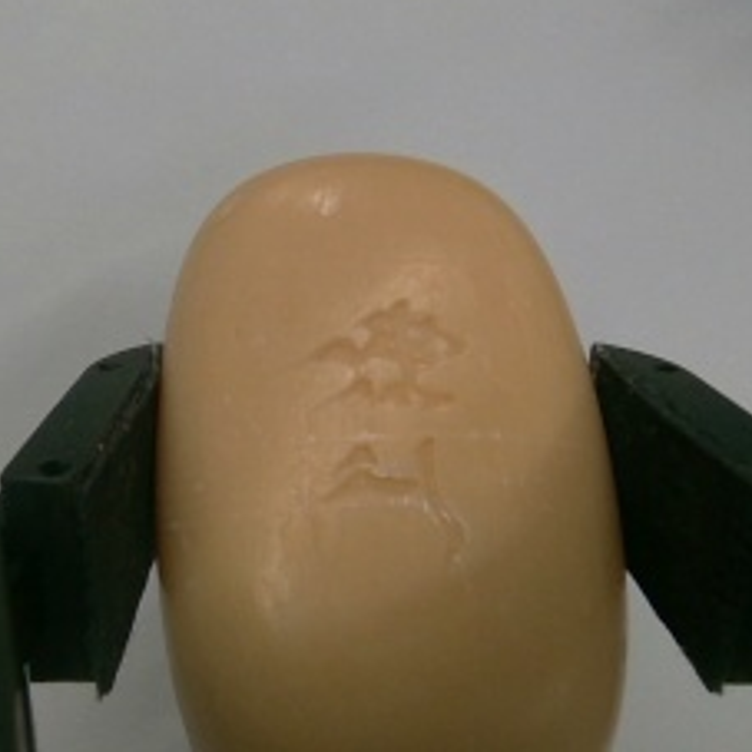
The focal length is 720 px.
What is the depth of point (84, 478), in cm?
6.8
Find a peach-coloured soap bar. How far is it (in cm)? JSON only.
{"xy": [392, 558], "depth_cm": 7.3}
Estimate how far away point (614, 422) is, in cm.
8.9
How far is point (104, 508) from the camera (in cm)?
7.2
